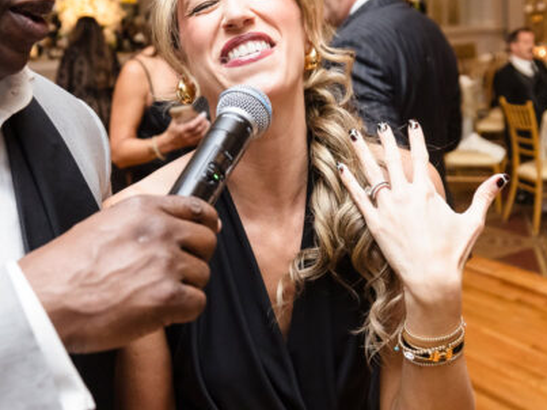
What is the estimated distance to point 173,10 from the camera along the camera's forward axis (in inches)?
57.4

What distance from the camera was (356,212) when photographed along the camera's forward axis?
4.49 feet

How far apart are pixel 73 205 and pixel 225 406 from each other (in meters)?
0.48

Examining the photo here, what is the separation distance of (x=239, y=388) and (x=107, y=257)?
64cm

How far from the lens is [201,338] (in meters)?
1.31

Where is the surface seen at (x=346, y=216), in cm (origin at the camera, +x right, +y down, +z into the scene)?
(13, 2, 137)

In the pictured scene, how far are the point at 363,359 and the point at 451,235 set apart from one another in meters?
0.40

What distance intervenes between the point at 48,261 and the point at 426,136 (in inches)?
92.4

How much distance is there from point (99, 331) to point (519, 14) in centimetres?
1258

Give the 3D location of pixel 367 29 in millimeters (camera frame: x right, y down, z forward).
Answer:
(355, -671, 2782)

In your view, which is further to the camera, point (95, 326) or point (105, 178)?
point (105, 178)

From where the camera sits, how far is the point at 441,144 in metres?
3.00

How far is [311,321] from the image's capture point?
1.37 m

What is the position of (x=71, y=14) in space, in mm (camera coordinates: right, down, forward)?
(-1709, -1614, 6094)

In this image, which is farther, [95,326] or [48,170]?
[48,170]

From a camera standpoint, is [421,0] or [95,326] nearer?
[95,326]

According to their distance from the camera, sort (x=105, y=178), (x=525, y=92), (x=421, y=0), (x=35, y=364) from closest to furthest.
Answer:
(x=35, y=364) < (x=105, y=178) < (x=525, y=92) < (x=421, y=0)

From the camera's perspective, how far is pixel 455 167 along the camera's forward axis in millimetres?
6652

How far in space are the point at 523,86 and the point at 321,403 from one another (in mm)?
5605

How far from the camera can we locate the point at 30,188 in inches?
39.8

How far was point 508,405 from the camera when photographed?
347 centimetres

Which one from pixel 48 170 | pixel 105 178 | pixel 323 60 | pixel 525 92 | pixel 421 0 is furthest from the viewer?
pixel 421 0

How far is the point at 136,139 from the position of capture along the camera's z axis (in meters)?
3.16
